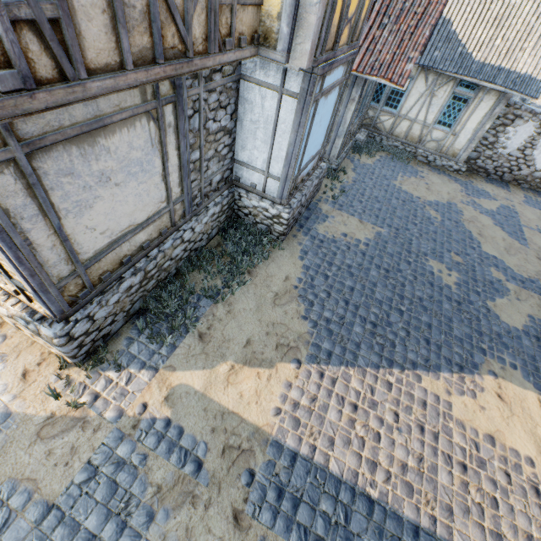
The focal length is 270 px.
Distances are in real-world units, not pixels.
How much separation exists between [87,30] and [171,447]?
16.6ft

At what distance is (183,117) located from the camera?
4488 millimetres

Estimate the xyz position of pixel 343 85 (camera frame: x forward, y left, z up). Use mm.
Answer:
(7160, -1935, 4889)

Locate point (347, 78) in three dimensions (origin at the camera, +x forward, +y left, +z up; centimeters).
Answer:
(698, -197, 496)

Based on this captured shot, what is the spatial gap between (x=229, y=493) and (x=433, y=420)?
3867mm

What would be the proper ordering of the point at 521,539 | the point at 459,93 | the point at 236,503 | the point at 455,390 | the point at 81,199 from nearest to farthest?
the point at 81,199 → the point at 236,503 → the point at 521,539 → the point at 455,390 → the point at 459,93

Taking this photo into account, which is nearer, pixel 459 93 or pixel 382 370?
pixel 382 370

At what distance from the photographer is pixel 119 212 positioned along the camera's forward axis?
13.7 feet

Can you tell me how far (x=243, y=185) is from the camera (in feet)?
23.4

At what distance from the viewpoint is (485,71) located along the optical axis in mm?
10344

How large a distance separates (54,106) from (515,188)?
17365 mm

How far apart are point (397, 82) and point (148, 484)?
10891 mm

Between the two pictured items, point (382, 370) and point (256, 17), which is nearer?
point (256, 17)

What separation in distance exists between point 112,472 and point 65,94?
15.3 feet

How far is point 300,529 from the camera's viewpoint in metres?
3.79

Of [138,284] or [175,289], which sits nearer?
[138,284]

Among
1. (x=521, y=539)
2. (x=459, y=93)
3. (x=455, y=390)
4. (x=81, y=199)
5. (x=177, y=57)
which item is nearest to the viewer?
(x=177, y=57)

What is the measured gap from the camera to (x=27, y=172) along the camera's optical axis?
279cm

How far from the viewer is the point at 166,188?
4.93 metres

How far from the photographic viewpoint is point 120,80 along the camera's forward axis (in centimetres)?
262

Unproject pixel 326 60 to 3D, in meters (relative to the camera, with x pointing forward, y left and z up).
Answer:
(5.08, -1.06, 3.94)

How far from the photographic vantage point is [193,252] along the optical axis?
6574mm

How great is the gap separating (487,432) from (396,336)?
2254 millimetres
